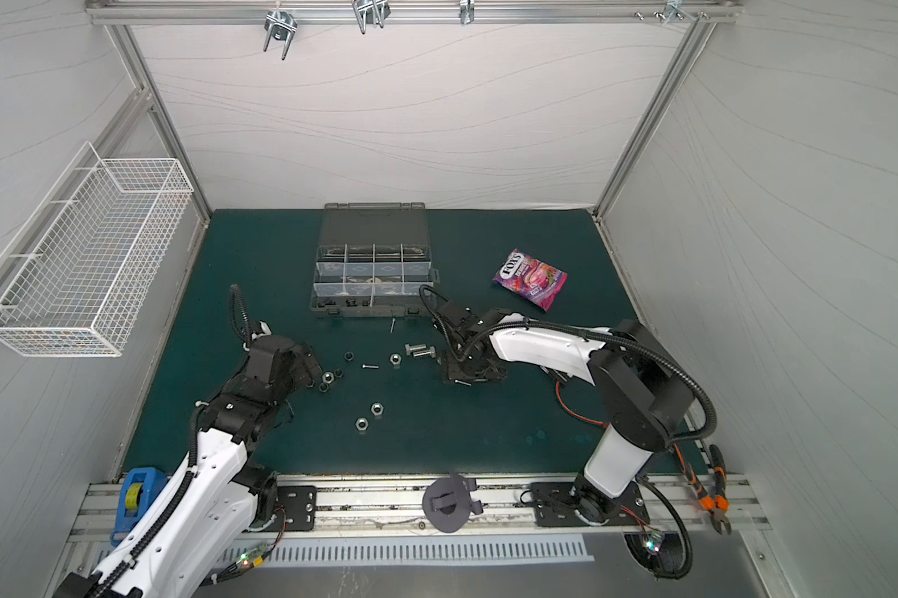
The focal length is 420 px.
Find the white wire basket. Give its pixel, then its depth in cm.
(80, 278), 69.9 cm
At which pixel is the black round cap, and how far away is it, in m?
(449, 504), 0.737 m
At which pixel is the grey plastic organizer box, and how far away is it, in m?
(371, 259), 1.072 m
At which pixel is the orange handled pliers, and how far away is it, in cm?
(721, 498), 75.6 cm
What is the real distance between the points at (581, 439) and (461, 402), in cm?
24.2
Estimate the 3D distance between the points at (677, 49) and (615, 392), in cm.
84.3
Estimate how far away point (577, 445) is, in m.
0.83
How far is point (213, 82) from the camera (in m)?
0.96
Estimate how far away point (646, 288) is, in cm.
110.1
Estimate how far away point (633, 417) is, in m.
0.47
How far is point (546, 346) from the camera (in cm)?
57.4
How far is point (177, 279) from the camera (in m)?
1.13
